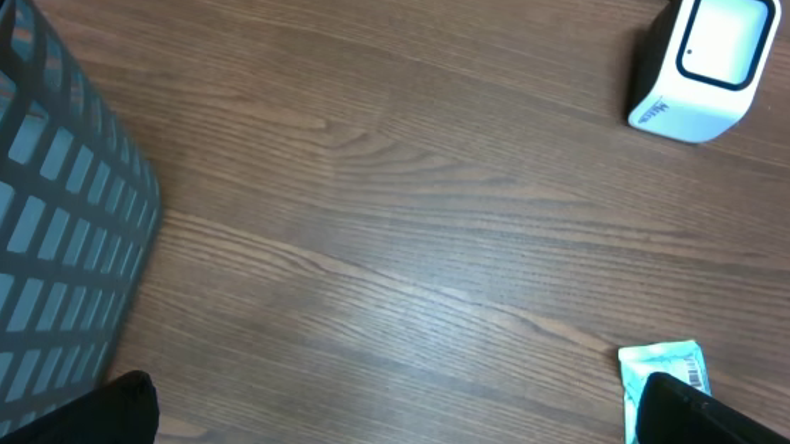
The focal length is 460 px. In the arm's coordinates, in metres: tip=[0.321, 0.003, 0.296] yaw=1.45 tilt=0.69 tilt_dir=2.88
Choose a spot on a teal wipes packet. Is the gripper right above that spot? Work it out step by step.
Teal wipes packet: pixel (667, 356)
Where the gripper would land: (347, 357)
Error right in the picture: about 0.284 m
Error up in the picture: about 0.000 m
Picture right, in the arm's axes = (cos(yaw), sin(yaw)) = (cos(1.45), sin(1.45)) = (0.121, 0.993)
Picture up, in the arm's axes = (-sin(yaw), cos(yaw)) = (-0.993, 0.121)
Move = error right * picture right + error up * picture up = 0.284 * (0.121, 0.993) + 0.000 * (-0.993, 0.121) = (0.034, 0.282) m
Goal = tip + move = (0.321, 0.003) + (0.034, 0.282) = (0.355, 0.285) m
Distance to move = sqrt(0.034^2 + 0.282^2) = 0.284 m
Lined up (within 0.02 m)? 0.284 >= 0.02, so no
